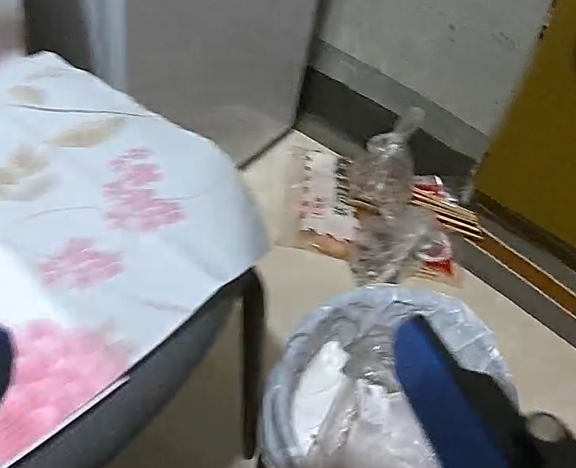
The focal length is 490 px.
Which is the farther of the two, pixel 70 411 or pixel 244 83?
pixel 244 83

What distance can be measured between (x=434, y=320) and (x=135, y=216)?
387mm

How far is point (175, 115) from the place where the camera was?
0.718 meters

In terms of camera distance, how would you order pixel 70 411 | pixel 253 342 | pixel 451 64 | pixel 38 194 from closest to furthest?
pixel 70 411
pixel 38 194
pixel 253 342
pixel 451 64

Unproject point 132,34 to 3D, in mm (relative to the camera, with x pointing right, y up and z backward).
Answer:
(-185, 244, -541)

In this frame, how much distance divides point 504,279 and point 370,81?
20.30 inches

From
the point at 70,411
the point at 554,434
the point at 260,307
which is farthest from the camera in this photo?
the point at 260,307

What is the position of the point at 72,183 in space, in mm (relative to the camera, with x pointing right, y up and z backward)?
(-137, 32, -290)

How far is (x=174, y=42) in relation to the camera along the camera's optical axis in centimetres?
61.9

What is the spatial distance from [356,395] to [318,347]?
0.069 meters

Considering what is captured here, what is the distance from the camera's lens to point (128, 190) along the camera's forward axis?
29.2 cm

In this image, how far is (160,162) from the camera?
0.312 m

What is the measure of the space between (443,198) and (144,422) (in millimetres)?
933

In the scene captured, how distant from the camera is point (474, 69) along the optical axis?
89.1cm

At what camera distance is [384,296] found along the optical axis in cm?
53.1

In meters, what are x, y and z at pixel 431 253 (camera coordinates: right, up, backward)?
(0.274, -0.039, -0.910)

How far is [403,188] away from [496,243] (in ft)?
0.874

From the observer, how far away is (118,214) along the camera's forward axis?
0.278 metres

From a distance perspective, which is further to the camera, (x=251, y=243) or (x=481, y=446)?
(x=251, y=243)

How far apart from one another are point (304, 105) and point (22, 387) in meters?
1.055

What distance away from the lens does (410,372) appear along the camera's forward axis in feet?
0.367

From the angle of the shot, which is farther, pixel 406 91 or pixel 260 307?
pixel 406 91

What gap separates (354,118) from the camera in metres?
1.116
